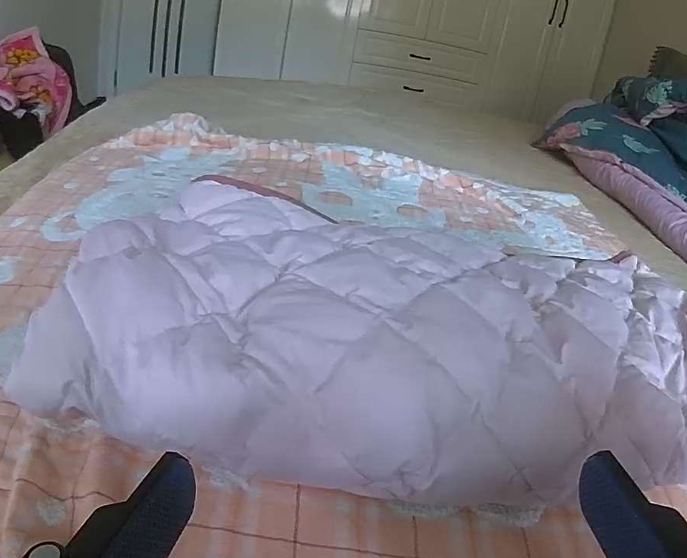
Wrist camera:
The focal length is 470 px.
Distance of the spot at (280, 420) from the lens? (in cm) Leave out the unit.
23.2
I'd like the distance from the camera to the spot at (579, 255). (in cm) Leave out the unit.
71.7
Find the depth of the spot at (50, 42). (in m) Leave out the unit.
2.218
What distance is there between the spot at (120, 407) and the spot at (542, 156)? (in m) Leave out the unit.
1.485
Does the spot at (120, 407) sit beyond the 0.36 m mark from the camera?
No
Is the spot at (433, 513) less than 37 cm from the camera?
Yes
